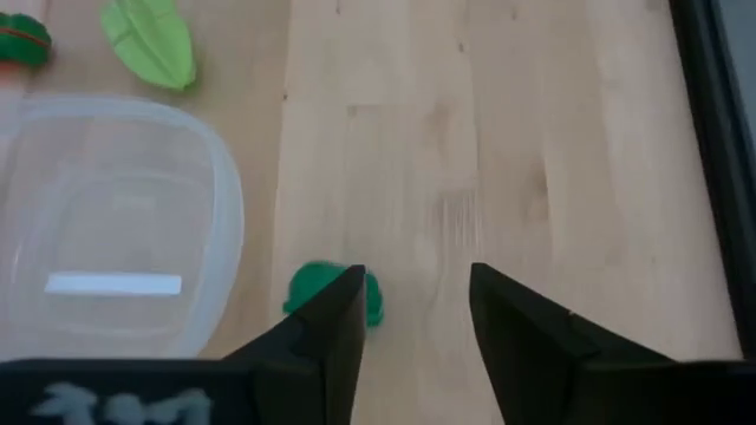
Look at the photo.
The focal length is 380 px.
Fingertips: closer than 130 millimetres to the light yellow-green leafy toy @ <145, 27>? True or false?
false
